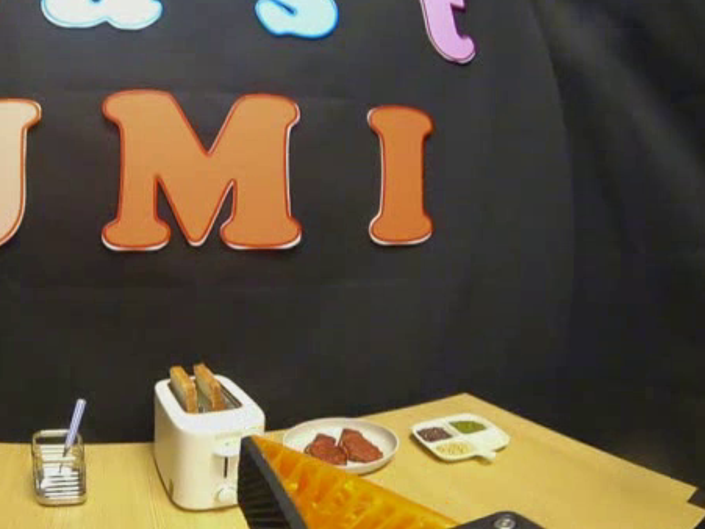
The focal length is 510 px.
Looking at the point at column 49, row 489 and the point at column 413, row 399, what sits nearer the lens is the point at column 49, row 489.
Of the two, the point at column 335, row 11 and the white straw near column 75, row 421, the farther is the point at column 335, row 11.
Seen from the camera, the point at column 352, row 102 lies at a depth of 99.9cm.
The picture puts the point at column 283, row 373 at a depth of 91.8cm.
